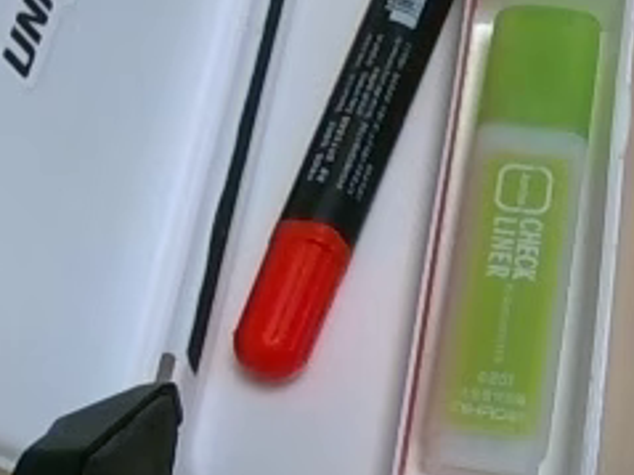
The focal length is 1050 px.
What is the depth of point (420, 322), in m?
0.218
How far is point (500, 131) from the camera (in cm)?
23.1
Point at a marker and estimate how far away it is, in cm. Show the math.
Location: (324, 213)
Endpoints: (318, 127), (390, 156)
Size in the image = sqrt((390 - 318)**2 + (156 - 127)**2) = 78 px
Physical size ~ 1.7 cm
Depth = focal length * physical size / size in the image = 1050 * 1.7 / 78 = 22.9 cm
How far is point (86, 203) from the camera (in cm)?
20.7
